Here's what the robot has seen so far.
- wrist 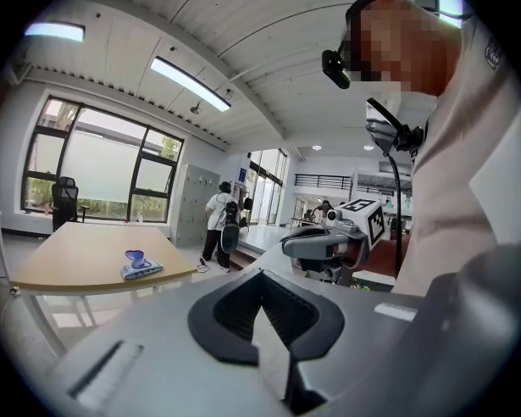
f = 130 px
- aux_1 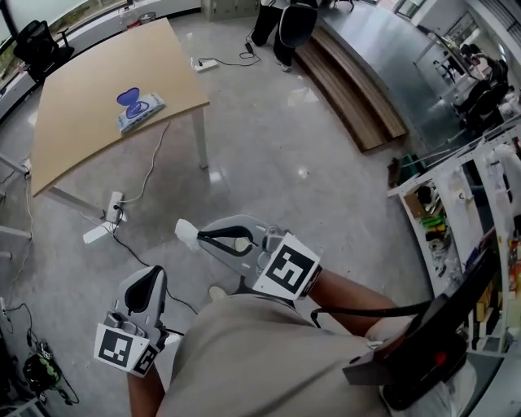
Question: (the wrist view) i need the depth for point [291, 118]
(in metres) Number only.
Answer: 2.17

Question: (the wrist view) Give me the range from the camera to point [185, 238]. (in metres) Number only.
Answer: 2.79

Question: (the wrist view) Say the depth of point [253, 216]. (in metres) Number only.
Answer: 5.89

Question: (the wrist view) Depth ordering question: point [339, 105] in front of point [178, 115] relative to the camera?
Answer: yes

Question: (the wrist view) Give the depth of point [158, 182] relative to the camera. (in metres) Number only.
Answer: 2.73

